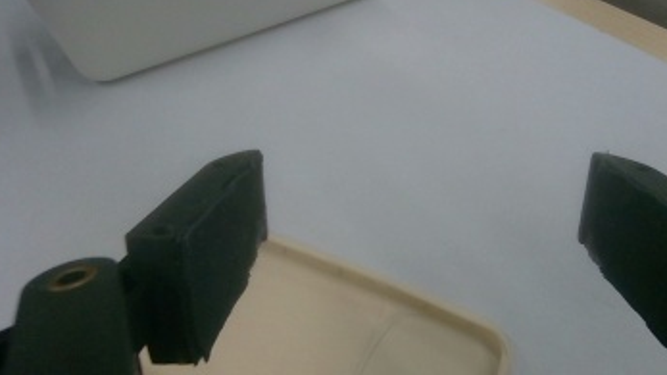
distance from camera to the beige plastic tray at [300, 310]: 8 inches
